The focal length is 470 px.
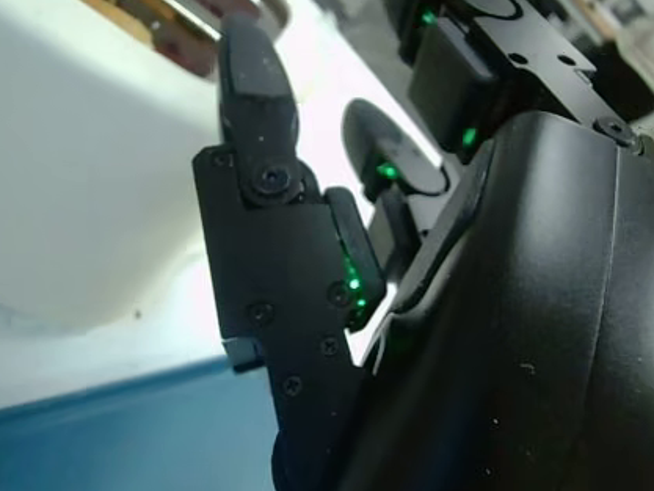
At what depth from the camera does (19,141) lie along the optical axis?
0.504 ft

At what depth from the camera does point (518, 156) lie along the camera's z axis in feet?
0.22

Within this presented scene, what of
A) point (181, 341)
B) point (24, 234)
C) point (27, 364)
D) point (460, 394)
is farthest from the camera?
point (181, 341)

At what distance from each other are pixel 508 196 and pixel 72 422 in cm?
22.6

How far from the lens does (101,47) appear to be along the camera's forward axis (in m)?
0.13

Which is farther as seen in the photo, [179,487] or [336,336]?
[179,487]

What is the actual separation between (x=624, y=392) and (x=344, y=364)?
0.04 metres

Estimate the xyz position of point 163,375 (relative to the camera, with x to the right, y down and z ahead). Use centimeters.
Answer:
(-8.2, 6.6, 25.3)

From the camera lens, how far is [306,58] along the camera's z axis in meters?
0.20

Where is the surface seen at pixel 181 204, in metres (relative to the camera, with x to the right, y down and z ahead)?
(-0.052, -0.015, 0.174)

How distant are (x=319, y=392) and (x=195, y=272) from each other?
0.809 ft

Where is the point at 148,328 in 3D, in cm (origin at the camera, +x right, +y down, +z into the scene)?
(-9.6, 4.5, 26.9)

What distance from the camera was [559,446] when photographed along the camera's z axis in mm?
51

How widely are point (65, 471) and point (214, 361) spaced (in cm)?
8.2

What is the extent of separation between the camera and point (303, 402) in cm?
7.0

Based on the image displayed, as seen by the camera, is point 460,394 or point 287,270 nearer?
point 460,394

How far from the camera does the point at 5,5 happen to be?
123 millimetres

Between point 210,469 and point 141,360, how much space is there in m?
0.07

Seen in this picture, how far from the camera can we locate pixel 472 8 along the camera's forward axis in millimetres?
96

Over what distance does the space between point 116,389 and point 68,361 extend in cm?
2.7

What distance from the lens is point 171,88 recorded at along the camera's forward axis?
0.14m

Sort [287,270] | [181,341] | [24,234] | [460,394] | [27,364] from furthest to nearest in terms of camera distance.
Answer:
[181,341], [27,364], [24,234], [287,270], [460,394]

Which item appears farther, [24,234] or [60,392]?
[60,392]
